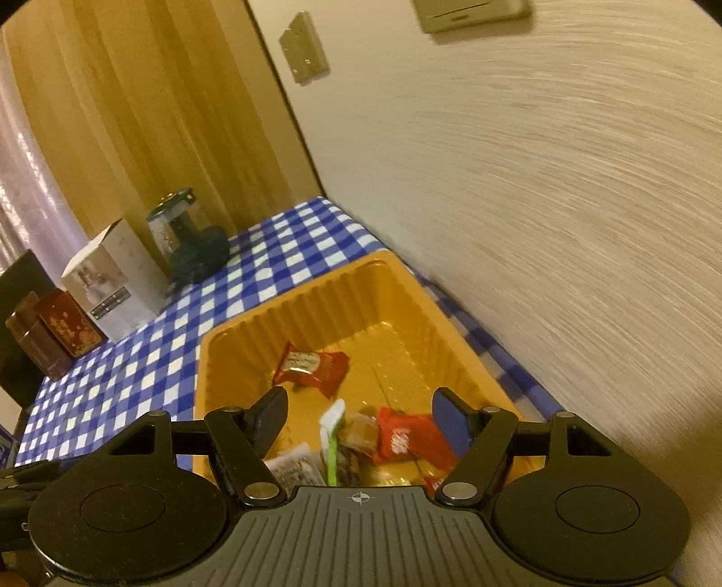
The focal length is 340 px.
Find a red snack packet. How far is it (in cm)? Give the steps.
Location: (317, 370)
Opposite edges: (280, 361), (343, 377)
Size in the image = √((343 - 280)² + (377 - 361)²) = 65 px
True size ≈ 6.0 cm
Depth = focal length · true size / size in the image = 340 · 6.0 / 65 = 31.4 cm
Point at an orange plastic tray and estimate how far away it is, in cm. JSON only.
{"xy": [369, 310], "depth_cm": 34.7}
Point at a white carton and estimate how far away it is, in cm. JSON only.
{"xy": [113, 278], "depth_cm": 48.6}
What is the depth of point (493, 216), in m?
0.209
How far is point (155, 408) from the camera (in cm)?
37.3
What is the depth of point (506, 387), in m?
0.255
